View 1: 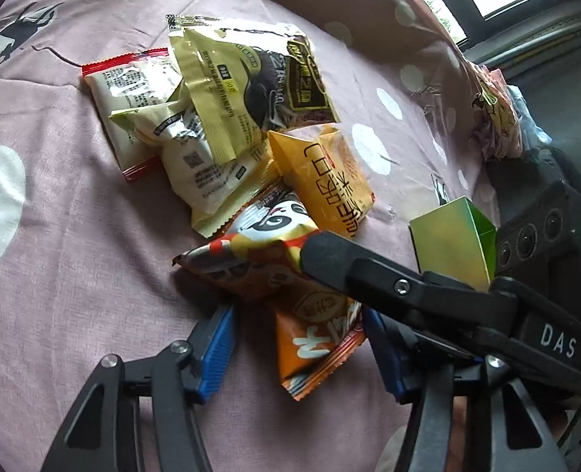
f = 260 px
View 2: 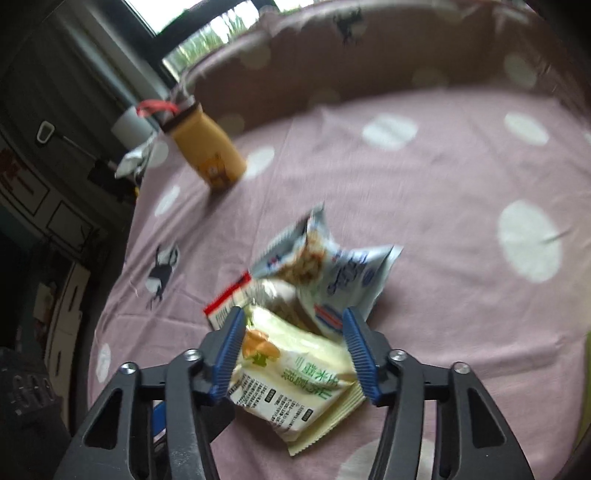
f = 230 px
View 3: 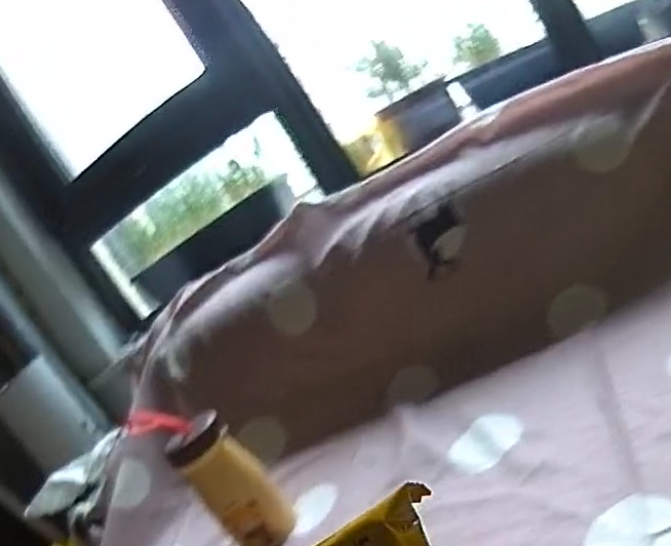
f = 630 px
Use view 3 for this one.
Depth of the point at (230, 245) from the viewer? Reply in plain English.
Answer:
The camera is 62.2 inches from the point at (230, 245).
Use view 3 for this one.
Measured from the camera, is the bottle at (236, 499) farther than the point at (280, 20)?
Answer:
no
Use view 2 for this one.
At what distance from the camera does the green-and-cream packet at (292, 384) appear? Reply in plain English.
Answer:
4.3 inches or so.
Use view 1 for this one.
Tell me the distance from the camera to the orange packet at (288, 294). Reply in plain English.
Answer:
Roughly 4.3 inches.
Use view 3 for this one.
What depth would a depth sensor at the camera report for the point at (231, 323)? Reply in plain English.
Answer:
Approximately 31.9 inches.
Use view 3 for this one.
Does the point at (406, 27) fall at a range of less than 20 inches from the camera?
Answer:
no
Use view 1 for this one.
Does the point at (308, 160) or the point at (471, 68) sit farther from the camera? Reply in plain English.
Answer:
The point at (471, 68) is further away.
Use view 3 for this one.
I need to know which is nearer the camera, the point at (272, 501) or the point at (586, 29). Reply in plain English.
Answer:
That's the point at (272, 501).
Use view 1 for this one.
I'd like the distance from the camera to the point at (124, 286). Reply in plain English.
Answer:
Maybe 3.7 inches.
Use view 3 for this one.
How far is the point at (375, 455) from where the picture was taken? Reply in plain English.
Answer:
Around 23.6 inches.
